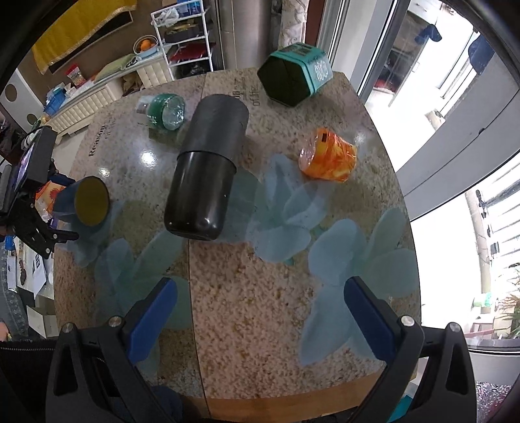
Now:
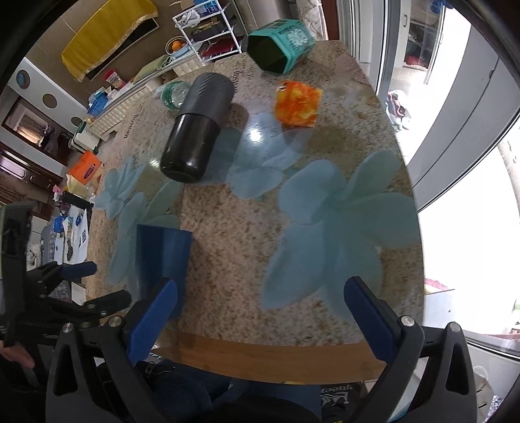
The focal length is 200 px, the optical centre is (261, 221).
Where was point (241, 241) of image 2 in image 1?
[273, 308]
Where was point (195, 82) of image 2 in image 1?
[203, 105]
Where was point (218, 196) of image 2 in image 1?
[238, 257]
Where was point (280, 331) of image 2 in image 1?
[317, 379]
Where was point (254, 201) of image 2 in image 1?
[283, 265]
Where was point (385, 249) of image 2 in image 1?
[395, 298]
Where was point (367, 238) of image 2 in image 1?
[383, 291]
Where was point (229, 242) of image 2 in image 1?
[259, 310]
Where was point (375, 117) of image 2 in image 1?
[385, 171]
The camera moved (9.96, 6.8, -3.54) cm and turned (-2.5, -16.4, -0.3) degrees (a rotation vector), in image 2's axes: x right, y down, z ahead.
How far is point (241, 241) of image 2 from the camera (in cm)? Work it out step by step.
Same point in image 1: (273, 308)
Lens distortion: too large to triangulate
Depth ≈ 24.5 cm
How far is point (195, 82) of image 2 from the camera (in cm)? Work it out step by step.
Same point in image 1: (203, 105)
Lens distortion: too large to triangulate
Depth ≈ 25.2 cm
